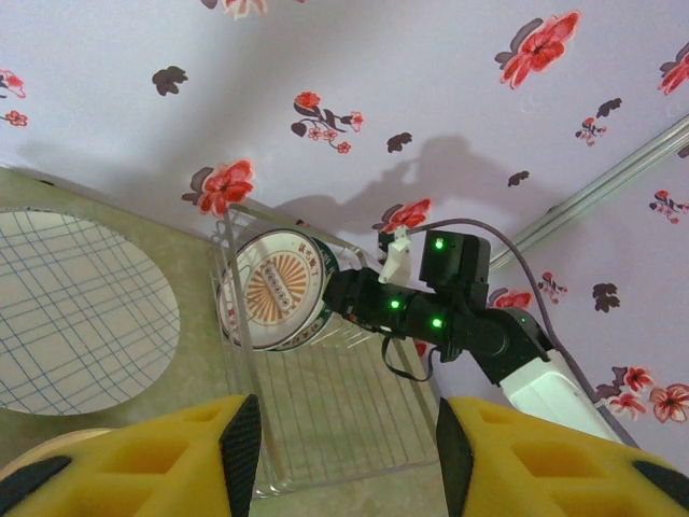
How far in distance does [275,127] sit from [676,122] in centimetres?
73.0

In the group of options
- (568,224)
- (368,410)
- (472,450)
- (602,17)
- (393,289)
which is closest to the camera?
(472,450)

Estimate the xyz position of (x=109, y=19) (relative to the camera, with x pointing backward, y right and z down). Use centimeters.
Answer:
(-44.2, -24.8, -25.1)

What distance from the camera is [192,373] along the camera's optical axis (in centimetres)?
53.9

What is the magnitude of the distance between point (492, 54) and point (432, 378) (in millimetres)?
699

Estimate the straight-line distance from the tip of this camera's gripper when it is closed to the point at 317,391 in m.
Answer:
0.610

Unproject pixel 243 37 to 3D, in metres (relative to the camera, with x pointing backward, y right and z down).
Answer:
(-0.488, -0.117, -0.256)

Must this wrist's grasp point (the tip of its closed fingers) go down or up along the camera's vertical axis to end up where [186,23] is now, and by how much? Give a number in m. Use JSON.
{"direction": "up", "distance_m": 0.289}

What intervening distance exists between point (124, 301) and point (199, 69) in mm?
295

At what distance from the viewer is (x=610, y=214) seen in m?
0.818

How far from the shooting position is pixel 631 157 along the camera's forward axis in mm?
800

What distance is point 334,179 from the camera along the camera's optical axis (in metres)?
0.681

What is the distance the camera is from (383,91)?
0.585 m

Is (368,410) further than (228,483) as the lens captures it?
Yes

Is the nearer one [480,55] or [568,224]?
[480,55]

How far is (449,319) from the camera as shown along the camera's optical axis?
1.445 feet

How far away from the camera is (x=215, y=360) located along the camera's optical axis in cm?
57.8

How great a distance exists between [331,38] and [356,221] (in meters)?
0.327

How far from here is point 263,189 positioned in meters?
0.661

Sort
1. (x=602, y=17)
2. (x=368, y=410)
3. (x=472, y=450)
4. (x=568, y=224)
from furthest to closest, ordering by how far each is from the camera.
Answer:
(x=568, y=224) > (x=368, y=410) > (x=602, y=17) > (x=472, y=450)

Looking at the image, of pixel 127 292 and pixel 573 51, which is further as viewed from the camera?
pixel 573 51

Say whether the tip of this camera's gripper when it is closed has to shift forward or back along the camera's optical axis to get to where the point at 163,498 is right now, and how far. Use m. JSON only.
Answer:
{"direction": "back", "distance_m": 0.041}

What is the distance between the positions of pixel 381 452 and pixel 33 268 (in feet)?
1.836

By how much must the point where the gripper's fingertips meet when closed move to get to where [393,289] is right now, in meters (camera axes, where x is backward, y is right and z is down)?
(-0.400, 0.056, 0.007)

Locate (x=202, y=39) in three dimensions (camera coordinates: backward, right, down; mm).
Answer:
(-479, -162, -250)

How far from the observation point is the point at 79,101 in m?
0.495

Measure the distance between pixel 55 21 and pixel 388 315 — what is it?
469mm
